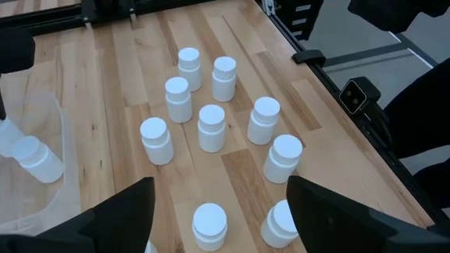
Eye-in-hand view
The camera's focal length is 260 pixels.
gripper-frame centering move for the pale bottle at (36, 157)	Left 22.5 centimetres / down 7.4 centimetres
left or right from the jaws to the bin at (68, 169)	Left
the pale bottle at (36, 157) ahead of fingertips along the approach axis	20.6 centimetres
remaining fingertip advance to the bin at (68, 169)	25.4 centimetres
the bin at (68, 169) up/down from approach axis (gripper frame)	Down 11.3 centimetres
